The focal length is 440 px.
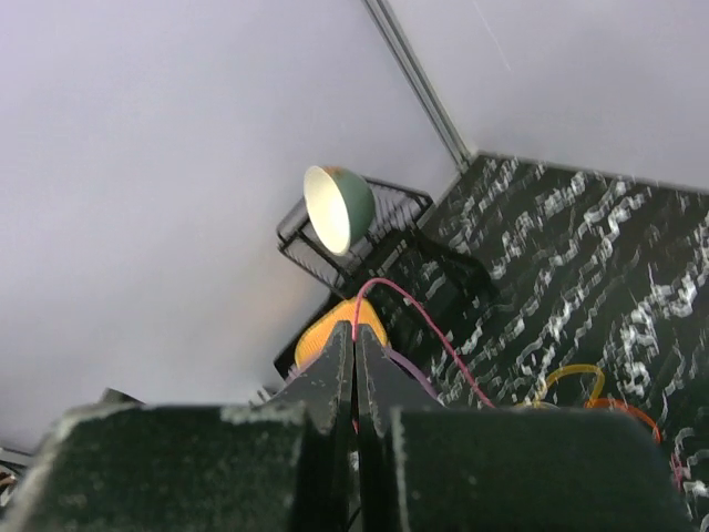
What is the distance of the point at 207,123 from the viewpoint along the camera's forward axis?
730 millimetres

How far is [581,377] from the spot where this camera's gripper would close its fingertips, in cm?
59.9

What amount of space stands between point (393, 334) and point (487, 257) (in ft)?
0.779

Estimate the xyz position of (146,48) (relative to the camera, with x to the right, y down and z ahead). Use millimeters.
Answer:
(-319, -335, 646)

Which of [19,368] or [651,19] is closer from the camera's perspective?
[651,19]

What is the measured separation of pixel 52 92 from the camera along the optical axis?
60.6cm

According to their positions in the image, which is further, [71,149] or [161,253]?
[161,253]

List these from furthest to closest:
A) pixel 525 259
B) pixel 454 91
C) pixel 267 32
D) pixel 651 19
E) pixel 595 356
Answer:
pixel 454 91 → pixel 525 259 → pixel 267 32 → pixel 595 356 → pixel 651 19

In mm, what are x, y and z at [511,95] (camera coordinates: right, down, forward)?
(282, -323, 797)

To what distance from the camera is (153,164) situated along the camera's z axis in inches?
27.86

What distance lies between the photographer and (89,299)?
728 mm

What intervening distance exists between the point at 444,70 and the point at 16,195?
0.769 metres

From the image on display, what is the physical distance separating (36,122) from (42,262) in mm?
211

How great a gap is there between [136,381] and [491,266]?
0.714 m

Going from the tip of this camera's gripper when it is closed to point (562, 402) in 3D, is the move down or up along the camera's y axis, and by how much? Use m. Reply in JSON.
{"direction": "down", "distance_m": 0.172}

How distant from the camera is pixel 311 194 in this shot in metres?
0.791

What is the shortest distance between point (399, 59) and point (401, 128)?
139 mm

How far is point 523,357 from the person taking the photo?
2.278ft

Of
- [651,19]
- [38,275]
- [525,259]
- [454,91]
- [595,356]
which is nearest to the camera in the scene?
[651,19]

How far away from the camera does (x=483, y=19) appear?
68.9cm

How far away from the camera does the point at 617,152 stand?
2.425 feet

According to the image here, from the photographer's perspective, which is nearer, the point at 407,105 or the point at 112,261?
the point at 112,261

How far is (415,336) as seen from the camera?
2.722 ft

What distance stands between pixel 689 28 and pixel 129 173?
2.596 feet

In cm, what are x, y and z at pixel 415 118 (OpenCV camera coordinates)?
(12.7, -34.0, 96.4)

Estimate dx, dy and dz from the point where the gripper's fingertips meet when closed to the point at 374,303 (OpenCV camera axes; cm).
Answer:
(3.7, 5.0, 78.9)

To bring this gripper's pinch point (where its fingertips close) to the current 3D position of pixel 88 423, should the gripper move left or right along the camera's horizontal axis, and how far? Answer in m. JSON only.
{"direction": "left", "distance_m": 0.019}
